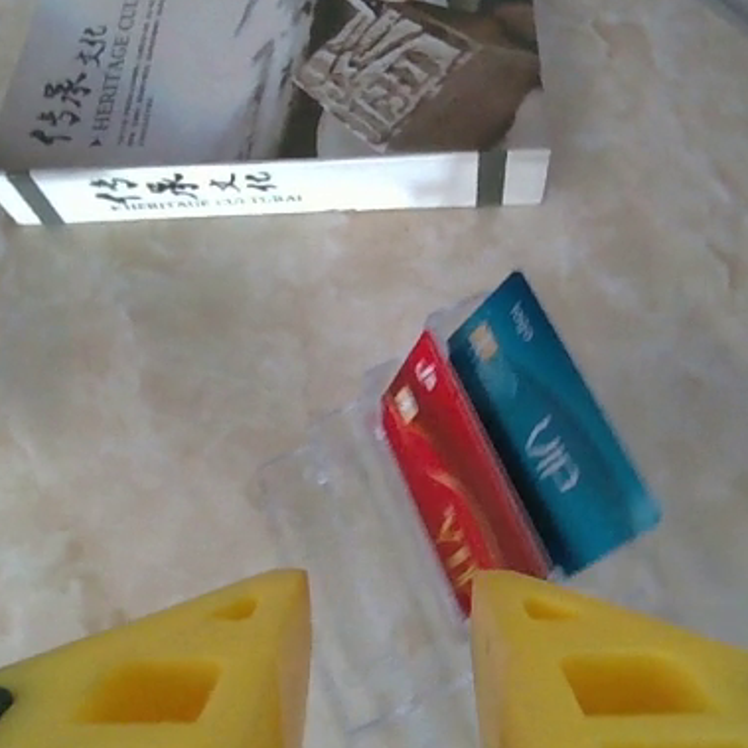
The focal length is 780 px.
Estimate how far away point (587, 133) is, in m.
0.405
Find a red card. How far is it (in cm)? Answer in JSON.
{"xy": [474, 516], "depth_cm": 23.6}
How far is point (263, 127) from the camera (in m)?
0.370
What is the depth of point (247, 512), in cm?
32.1
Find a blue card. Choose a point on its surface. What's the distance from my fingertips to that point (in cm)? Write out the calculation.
Where the fingertips would meet: at (394, 611), depth ≈ 9.3 cm
Blue card: at (579, 486), depth ≈ 22.0 cm
Ahead = object depth - fingertip depth = 22.0 - 9.3 = 12.7 cm
Right of the fingertips ≈ 5.3 cm
Down from the fingertips ≈ 1.2 cm
Total distance = √(ahead² + right² + down²) = √(12.7² + 5.3² + 1.2²) = 13.8 cm
